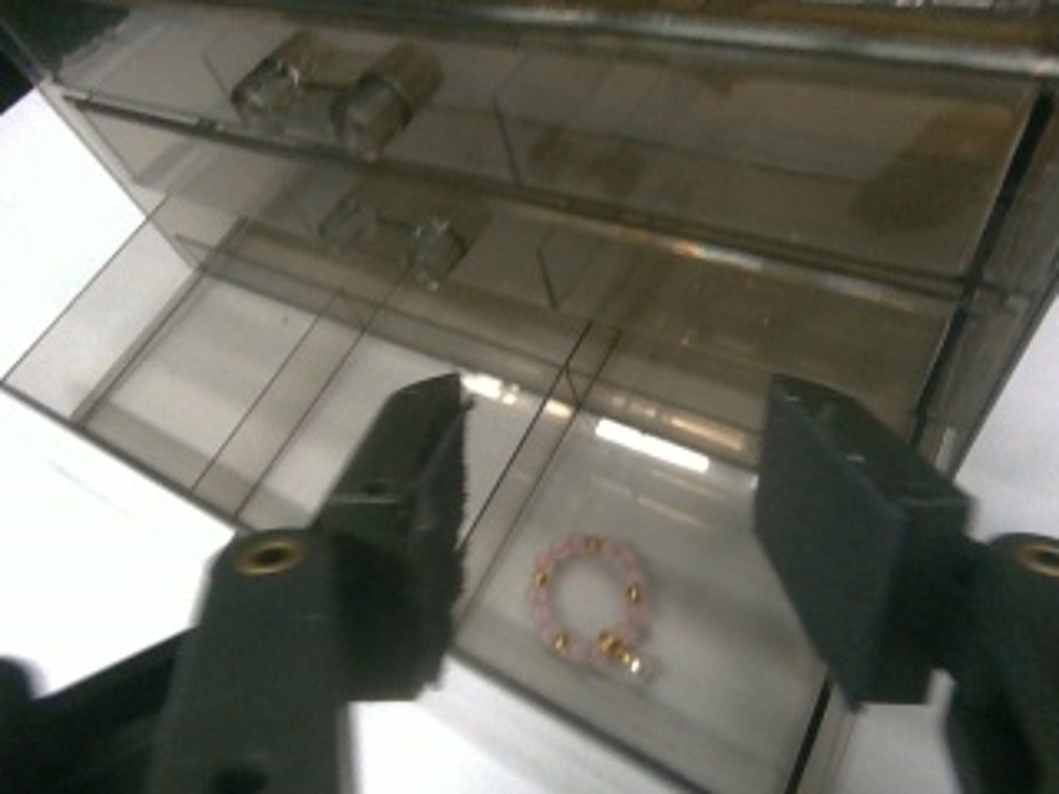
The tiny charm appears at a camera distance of 15 cm.
